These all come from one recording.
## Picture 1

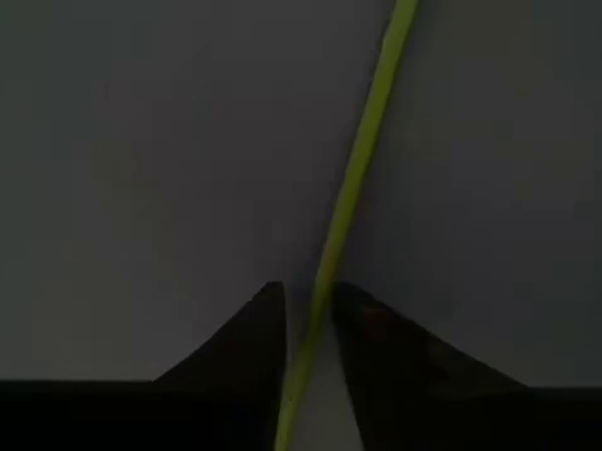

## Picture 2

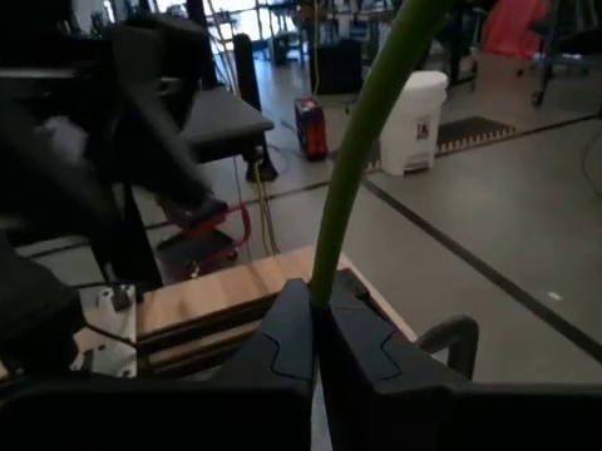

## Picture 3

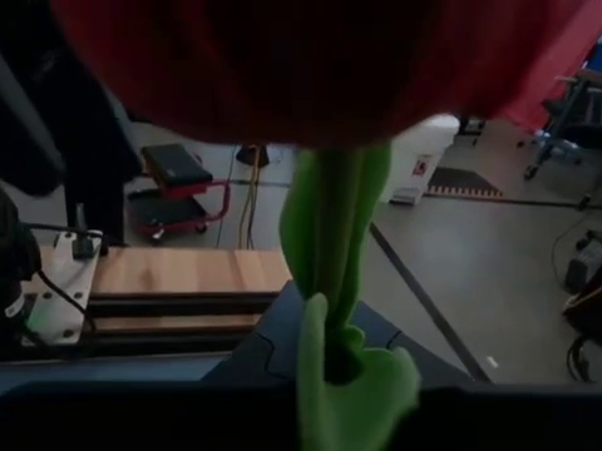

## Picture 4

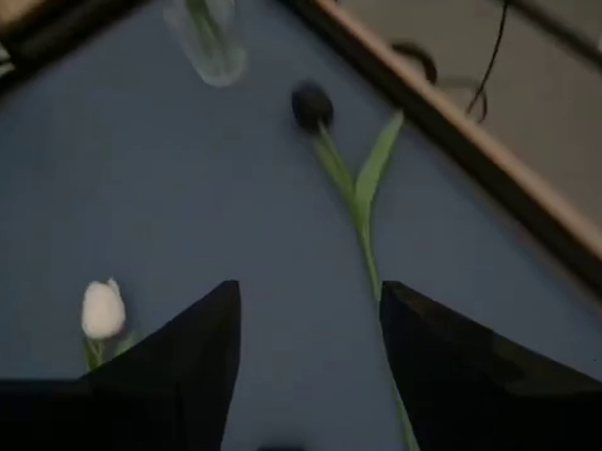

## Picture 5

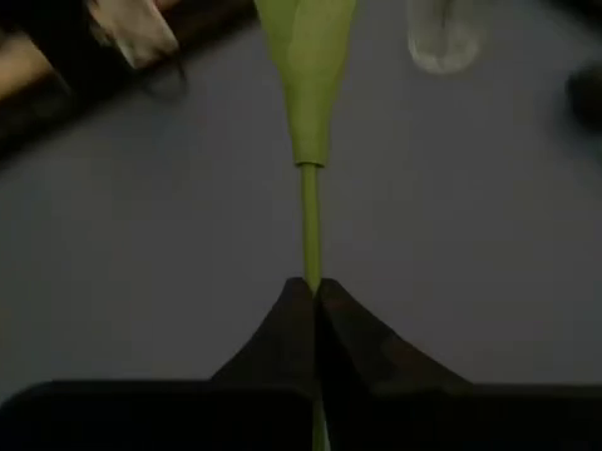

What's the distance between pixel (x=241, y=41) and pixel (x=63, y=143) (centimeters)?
Estimated: 19.1cm.
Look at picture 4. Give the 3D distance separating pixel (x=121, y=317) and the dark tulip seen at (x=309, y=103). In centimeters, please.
That's roughly 24.4cm.
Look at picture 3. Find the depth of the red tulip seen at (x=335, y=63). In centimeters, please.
I'd estimate 5.9cm.
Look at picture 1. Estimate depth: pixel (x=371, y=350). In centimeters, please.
Around 7.5cm.
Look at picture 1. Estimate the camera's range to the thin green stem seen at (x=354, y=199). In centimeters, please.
I'd say 9.5cm.
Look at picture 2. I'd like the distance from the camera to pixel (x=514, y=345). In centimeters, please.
Roughly 154.2cm from the viewpoint.
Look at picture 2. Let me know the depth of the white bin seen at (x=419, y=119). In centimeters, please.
The camera is 263.5cm from the white bin seen at (x=419, y=119).
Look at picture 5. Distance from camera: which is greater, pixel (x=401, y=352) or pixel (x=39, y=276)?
Pixel (x=39, y=276) is farther.
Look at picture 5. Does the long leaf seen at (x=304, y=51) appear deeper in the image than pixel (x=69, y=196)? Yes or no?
No.
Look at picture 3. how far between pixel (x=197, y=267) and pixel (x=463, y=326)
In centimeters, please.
Roughly 168.6cm in a straight line.
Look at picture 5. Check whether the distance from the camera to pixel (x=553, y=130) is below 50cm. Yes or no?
Yes.
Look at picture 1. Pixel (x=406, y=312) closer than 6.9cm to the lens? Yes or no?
No.
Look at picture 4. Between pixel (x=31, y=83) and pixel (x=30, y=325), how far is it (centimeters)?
That's roughly 27.7cm.
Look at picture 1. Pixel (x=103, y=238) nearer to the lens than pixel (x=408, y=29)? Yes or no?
No.
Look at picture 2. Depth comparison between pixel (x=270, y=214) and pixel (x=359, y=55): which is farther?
That's pixel (x=359, y=55).
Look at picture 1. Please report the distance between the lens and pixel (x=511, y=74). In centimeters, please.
The camera is 8.4cm from pixel (x=511, y=74).
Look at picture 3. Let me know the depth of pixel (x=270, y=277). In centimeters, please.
Close to 54.8cm.
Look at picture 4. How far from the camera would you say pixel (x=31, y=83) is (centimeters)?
I'd say 44.3cm.
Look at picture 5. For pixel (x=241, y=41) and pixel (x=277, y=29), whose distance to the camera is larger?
It's pixel (x=241, y=41).
